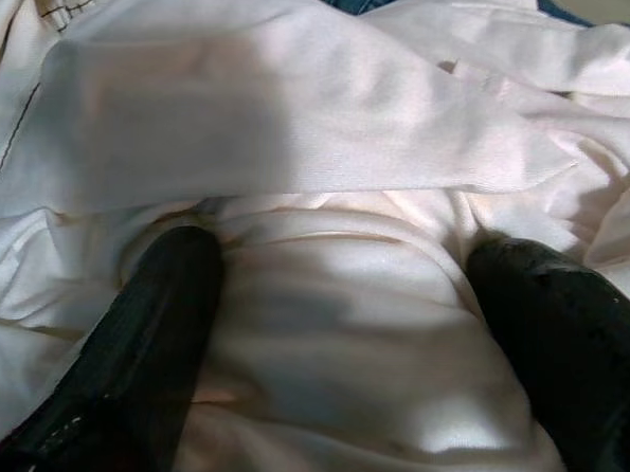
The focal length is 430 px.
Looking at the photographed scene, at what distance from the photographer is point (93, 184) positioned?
106mm

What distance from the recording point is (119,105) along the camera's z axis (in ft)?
0.330

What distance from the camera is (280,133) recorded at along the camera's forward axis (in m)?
0.096

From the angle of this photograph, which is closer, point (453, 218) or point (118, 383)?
point (118, 383)

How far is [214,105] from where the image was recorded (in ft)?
0.329

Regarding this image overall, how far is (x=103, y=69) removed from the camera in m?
0.098

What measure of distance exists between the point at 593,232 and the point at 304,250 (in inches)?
2.97

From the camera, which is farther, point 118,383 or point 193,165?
point 193,165

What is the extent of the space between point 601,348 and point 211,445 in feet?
0.228

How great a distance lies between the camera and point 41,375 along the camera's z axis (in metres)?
0.092

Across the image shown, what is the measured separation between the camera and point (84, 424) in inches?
2.28

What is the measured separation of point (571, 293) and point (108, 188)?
10.3 centimetres

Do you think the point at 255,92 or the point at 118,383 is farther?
the point at 255,92

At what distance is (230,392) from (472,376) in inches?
1.77

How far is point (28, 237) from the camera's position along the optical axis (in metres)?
0.106

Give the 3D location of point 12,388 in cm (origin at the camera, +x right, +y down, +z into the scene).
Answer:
(-6.5, 3.3, 9.3)

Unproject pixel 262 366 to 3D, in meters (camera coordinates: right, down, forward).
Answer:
(-0.009, 0.023, 0.076)

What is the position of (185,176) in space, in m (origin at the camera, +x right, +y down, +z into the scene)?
(-0.030, -0.014, 0.099)

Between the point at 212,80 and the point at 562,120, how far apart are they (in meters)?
0.095

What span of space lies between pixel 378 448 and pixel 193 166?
0.070 meters

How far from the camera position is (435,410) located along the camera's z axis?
70mm
